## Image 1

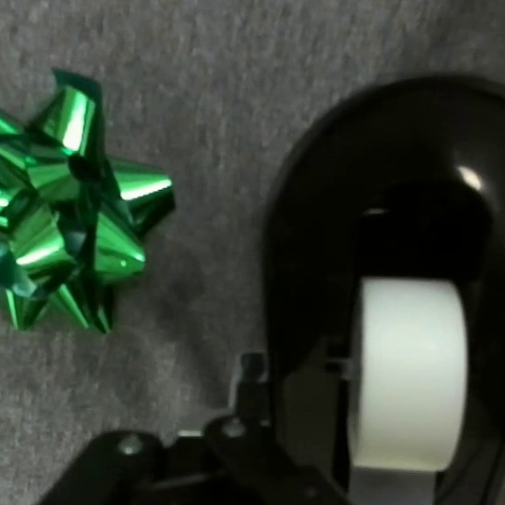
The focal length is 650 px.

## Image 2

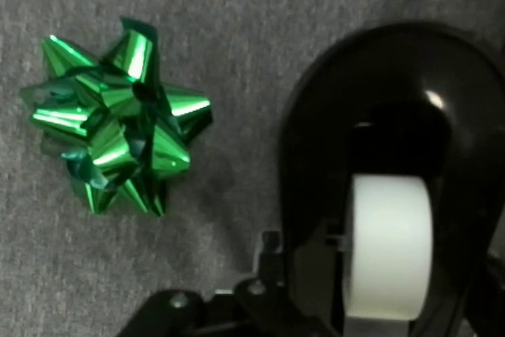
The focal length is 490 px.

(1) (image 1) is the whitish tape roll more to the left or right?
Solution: right
